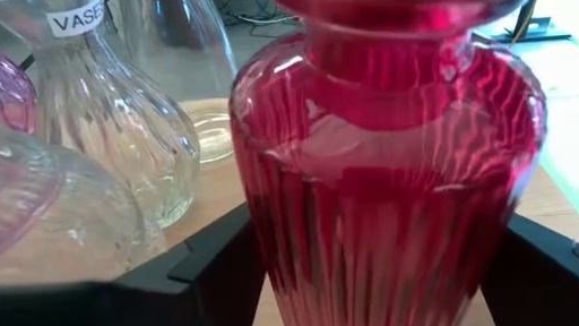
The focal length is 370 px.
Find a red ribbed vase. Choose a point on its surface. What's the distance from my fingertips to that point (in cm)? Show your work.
Where the fingertips would meet: at (374, 209), depth: about 10.9 cm
Red ribbed vase: at (385, 160), depth: about 5.7 cm
Forward = object depth - fingertip depth = 5.7 - 10.9 = -5.2 cm
Right of the fingertips: about -0.3 cm
Down from the fingertips: about -1.6 cm
Straight-line distance = sqrt(forward^2 + right^2 + down^2) = sqrt((-5.2)^2 + (-0.3)^2 + (-1.6)^2) = 5.4 cm
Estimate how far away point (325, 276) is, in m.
0.068
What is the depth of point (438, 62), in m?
0.060
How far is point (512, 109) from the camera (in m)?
0.064
